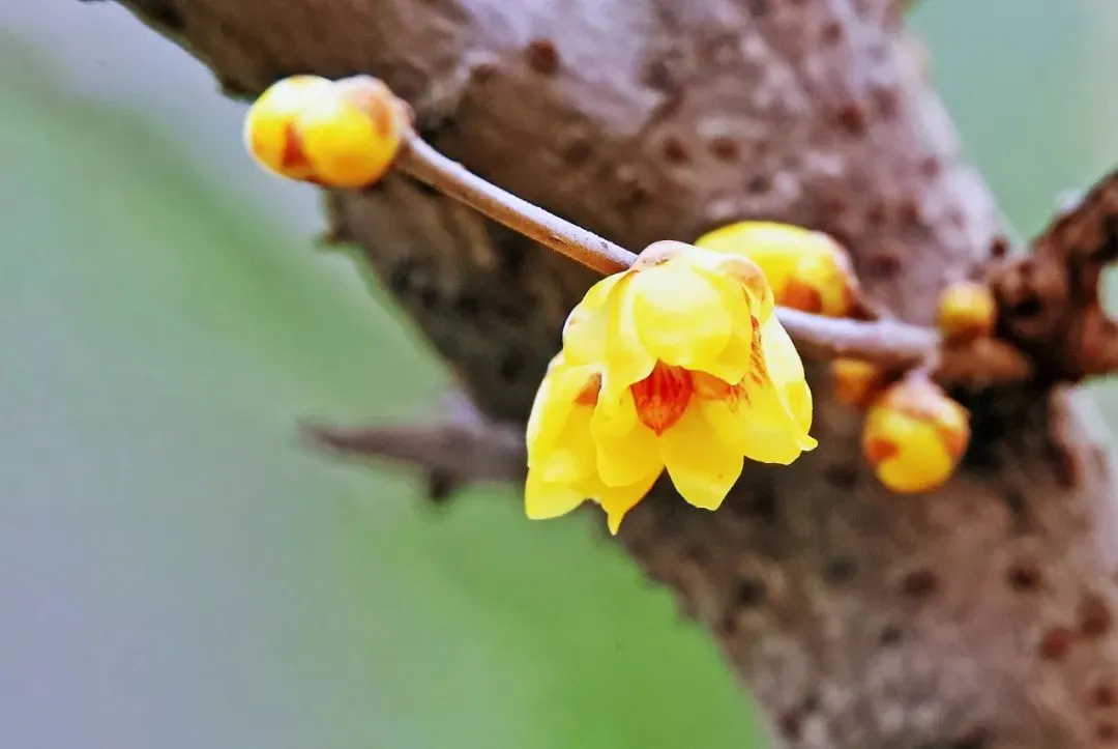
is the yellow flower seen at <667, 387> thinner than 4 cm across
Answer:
yep
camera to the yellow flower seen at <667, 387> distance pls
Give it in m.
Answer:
The depth is 0.106 m.
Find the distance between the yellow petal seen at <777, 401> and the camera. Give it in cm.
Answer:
The camera is 10.3 cm from the yellow petal seen at <777, 401>.
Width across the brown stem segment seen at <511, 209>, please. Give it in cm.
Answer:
It's about 0.2 cm across.
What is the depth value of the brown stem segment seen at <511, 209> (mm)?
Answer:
About 107 mm.
